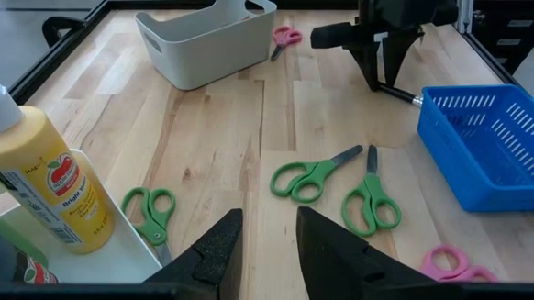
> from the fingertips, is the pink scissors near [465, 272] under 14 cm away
no
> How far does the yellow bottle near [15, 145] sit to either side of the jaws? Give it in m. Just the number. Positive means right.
-0.150
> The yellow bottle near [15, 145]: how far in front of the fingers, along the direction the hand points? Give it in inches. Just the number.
3.0
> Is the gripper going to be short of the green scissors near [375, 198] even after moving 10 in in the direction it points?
no
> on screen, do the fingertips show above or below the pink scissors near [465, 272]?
above
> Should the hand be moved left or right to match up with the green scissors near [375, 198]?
right
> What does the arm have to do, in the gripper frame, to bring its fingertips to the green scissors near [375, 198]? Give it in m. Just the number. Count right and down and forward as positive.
(0.126, 0.079, 0.181)
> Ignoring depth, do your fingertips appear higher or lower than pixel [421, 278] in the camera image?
higher
